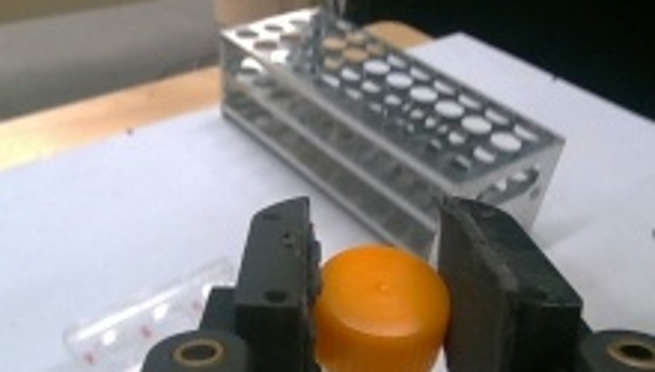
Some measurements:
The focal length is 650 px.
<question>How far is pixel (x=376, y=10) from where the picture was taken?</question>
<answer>1.61 meters</answer>
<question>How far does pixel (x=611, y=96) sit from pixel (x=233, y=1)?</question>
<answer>1.62 meters</answer>
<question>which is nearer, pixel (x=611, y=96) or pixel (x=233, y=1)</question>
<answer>Pixel (x=611, y=96)</answer>
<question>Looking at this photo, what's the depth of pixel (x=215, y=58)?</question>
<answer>2.33 meters</answer>
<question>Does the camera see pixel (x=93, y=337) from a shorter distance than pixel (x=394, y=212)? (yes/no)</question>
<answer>Yes</answer>
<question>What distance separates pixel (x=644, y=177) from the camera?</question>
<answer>0.52 meters</answer>
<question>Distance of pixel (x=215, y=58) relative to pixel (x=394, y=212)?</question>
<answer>2.03 meters</answer>
